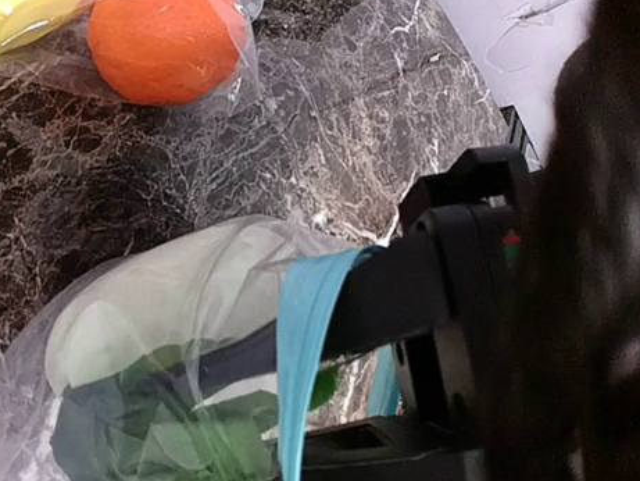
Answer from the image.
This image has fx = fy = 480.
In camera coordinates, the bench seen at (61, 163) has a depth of 19.2 centimeters.
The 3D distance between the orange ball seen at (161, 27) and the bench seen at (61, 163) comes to 7.6 centimeters.
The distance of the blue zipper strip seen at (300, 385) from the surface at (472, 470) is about 3.9 centimeters.
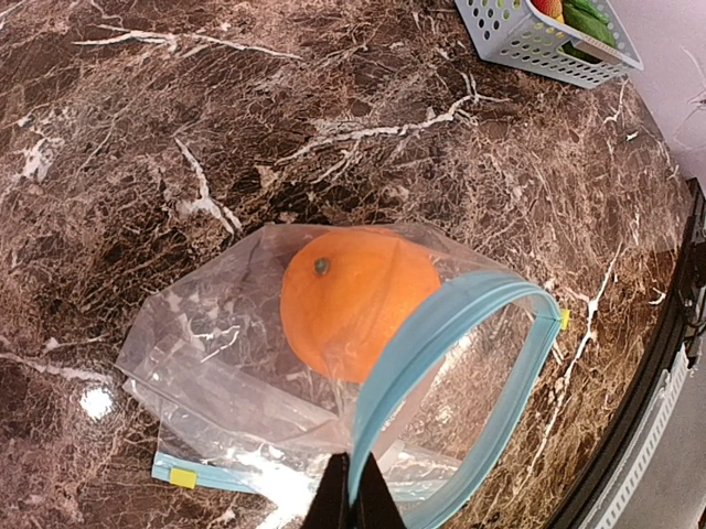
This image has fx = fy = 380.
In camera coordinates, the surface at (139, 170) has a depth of 19.5 centimeters.
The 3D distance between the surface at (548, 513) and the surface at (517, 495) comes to 5.5 centimeters.
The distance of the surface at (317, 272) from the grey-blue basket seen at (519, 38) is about 27.3 centimeters.
